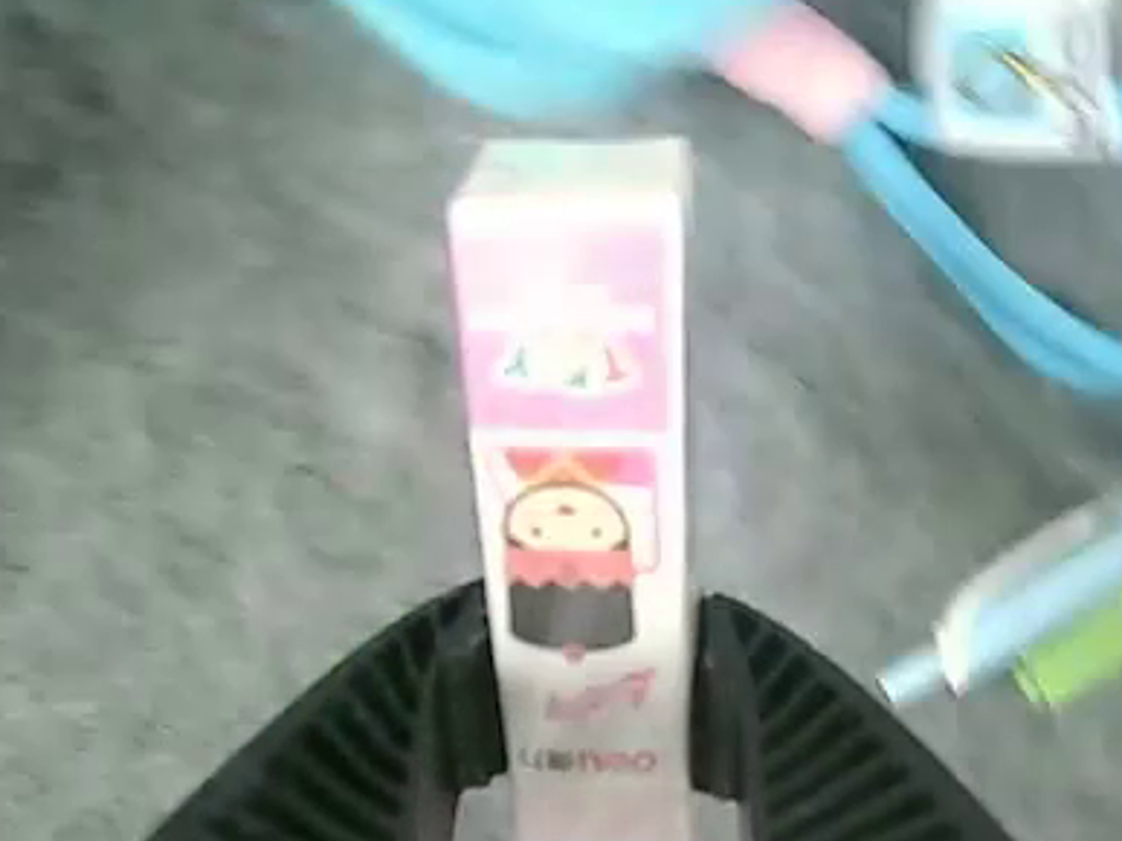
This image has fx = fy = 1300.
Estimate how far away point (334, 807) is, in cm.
9.8
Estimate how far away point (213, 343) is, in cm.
20.9
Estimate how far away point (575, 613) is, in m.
0.119
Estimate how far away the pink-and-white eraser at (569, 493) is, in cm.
11.2
